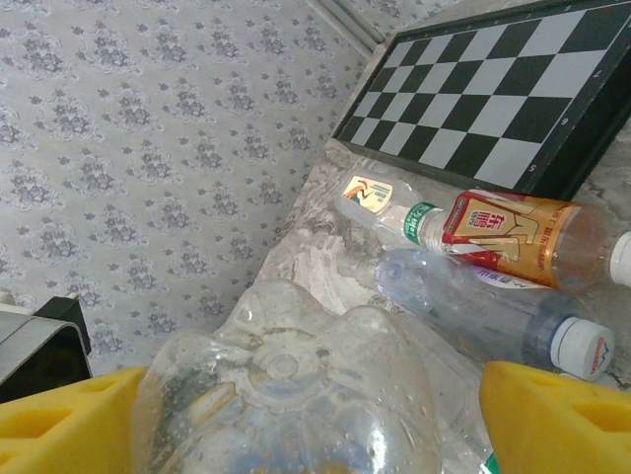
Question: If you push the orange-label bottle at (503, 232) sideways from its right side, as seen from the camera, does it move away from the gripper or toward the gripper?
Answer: toward the gripper

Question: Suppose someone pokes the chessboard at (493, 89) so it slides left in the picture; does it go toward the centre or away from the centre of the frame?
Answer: toward the centre

